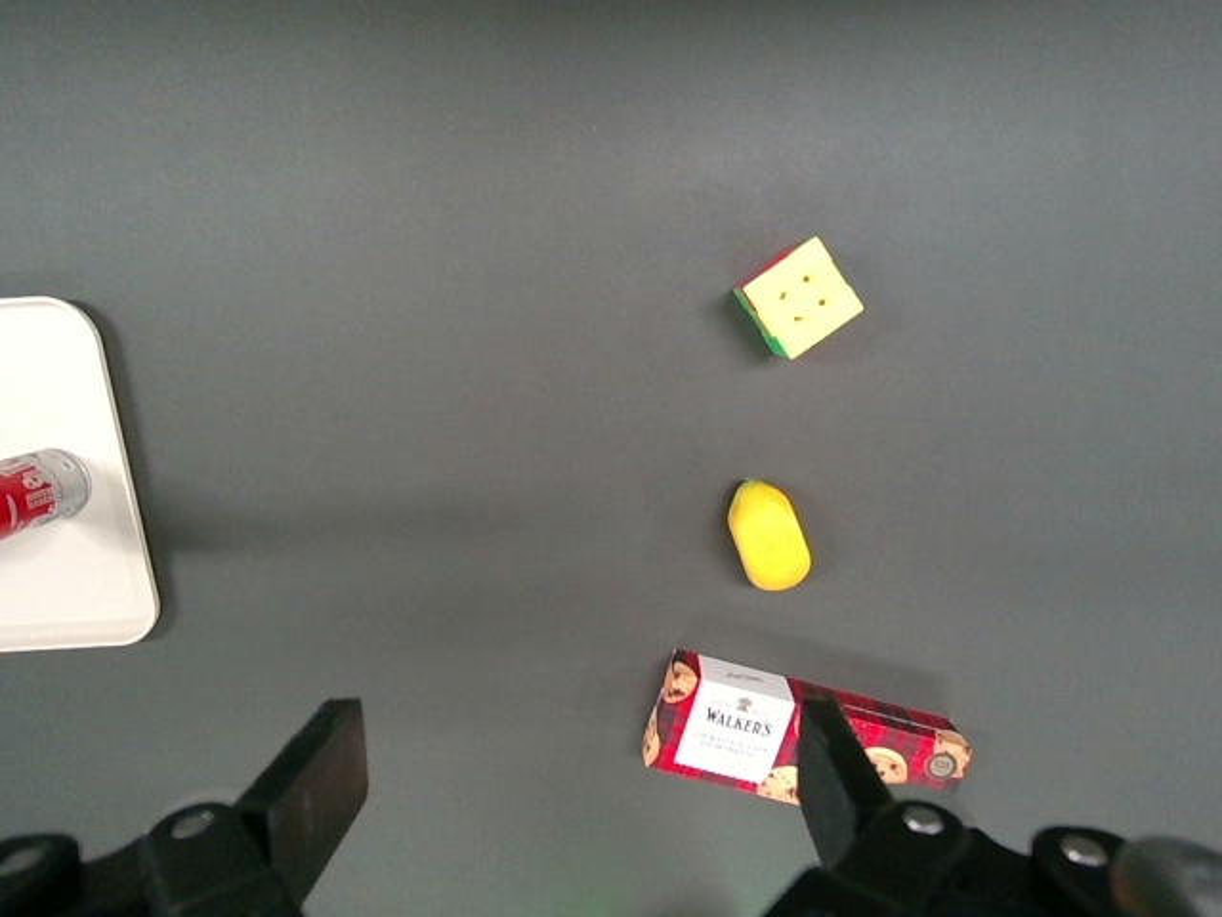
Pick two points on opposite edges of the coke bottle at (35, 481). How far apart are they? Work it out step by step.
Physical span ≈ 5.0 cm
Edge pixels: (26, 455), (49, 522)
Span in pixels = √((49 − 26)² + (522 − 455)²) = 71 px
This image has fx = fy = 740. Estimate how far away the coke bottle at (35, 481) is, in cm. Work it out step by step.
Depth = focal length × physical span / span in pixels = 740 × 5.0 / 71 = 52.1 cm
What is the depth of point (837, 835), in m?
0.11
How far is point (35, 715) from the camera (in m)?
0.59
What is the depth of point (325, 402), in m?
0.54
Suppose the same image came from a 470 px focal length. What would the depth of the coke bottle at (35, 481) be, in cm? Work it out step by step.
Depth = focal length × physical span / span in pixels = 470 × 5.0 / 71 = 33.1 cm
